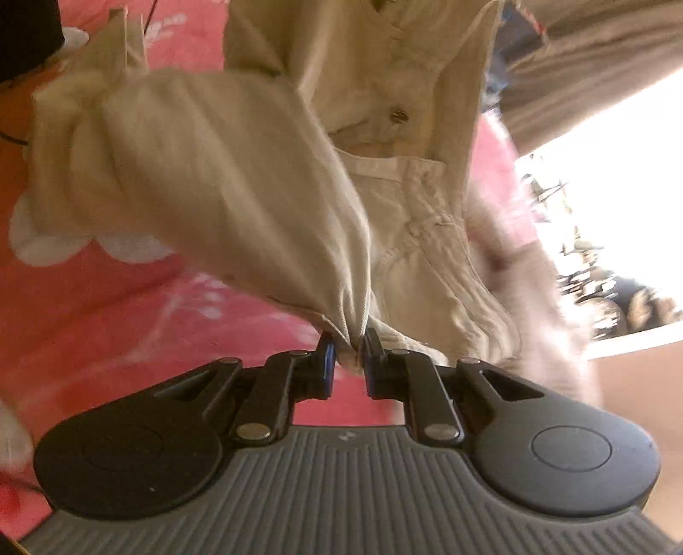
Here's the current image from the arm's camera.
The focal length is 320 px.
<question>What's the camera depth reading for point (339, 443)?</question>
<answer>60 millimetres.</answer>
<question>Determine whether point (423, 395) is located at a distance greater than 60 millimetres from the camera.</question>
<answer>Yes.</answer>
<question>I want to know how far point (294, 532) is from point (339, 443).</question>
<answer>24 millimetres.</answer>
<question>which is deeper point (182, 423) or point (294, 532)</question>
<answer>Point (182, 423).</answer>
<question>If I drew a straight line from point (529, 451) to point (423, 395), how long would it be?</question>
<answer>31 millimetres.</answer>
